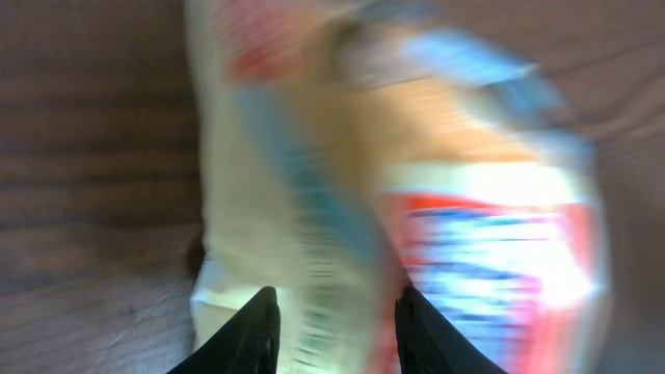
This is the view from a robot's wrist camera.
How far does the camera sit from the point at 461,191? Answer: 6.9 in
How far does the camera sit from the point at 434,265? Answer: 6.6 in
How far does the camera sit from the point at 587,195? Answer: 8.3 in
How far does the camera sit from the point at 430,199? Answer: 6.6 in
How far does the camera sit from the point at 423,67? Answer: 6.7 in
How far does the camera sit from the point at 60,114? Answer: 4.5 in
